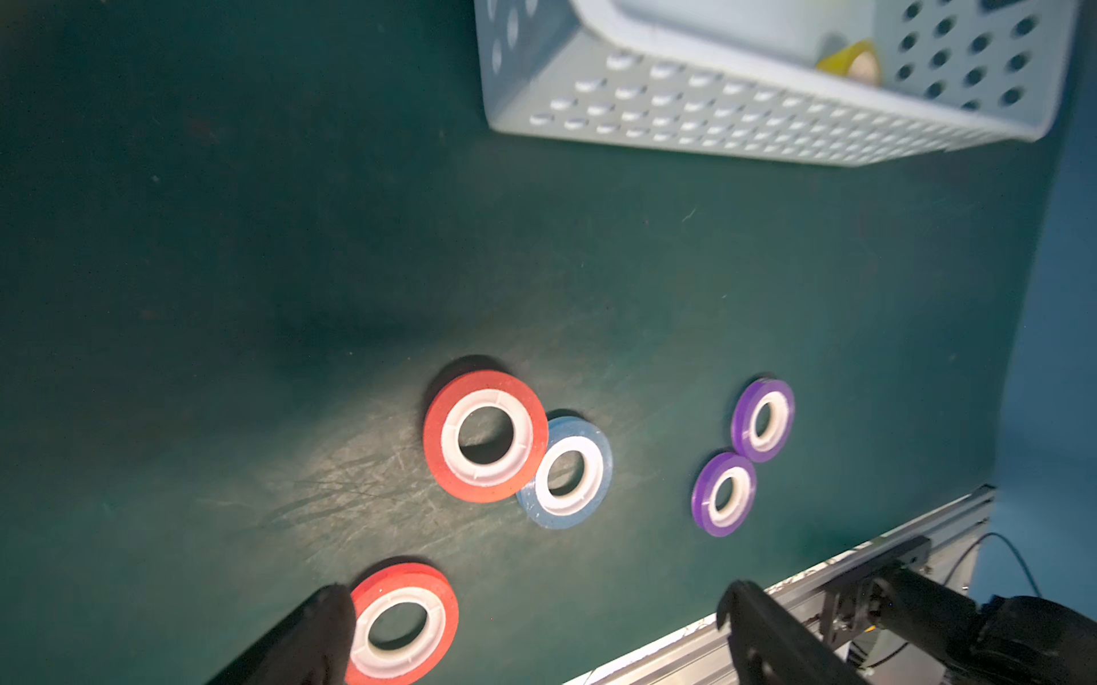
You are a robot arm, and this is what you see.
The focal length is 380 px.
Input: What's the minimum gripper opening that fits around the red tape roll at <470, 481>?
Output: About 5.5 cm, judging by the image.
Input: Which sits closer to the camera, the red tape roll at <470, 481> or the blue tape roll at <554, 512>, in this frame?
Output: Pretty sure it's the red tape roll.
